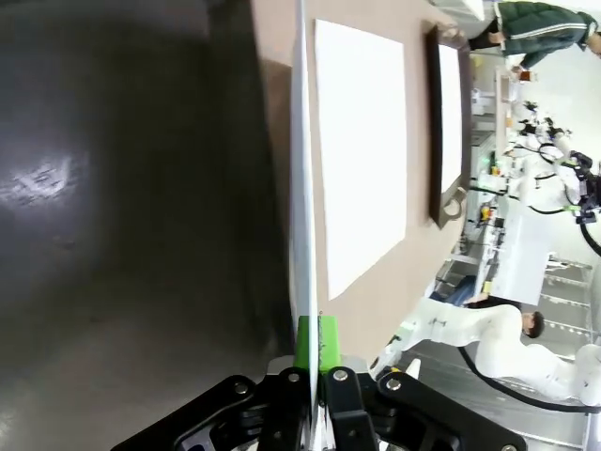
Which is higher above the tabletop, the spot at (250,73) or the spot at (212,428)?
The spot at (212,428).
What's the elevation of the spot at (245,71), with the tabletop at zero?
0.7 inches.
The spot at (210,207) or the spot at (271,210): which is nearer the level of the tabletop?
The spot at (210,207).
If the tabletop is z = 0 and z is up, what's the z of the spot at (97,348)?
0.0 inches.
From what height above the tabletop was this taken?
7.2 inches.
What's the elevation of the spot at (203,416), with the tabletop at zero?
4.8 inches.
